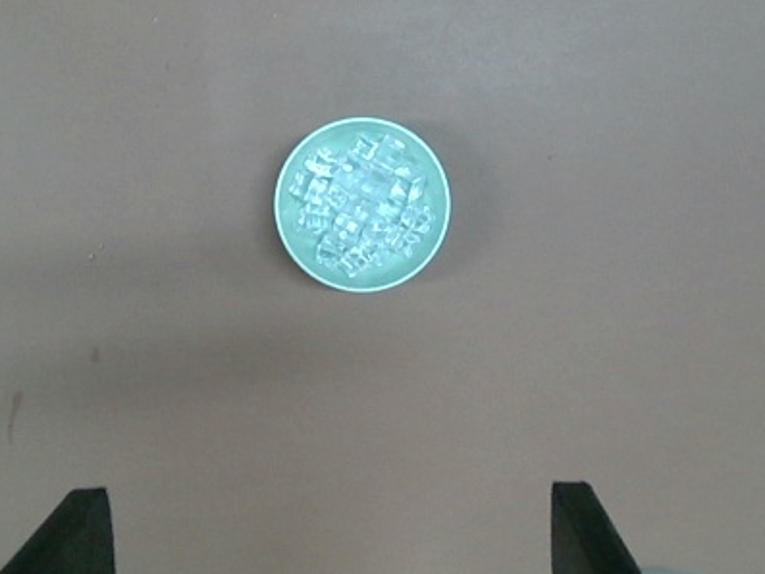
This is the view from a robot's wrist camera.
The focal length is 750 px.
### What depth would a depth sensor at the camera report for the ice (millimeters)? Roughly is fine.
596 mm

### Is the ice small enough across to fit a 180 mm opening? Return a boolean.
true

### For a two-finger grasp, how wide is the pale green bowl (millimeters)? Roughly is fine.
138 mm

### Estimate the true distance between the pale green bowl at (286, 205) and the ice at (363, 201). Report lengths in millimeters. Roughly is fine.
61 mm

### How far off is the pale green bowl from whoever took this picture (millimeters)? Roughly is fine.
586 mm

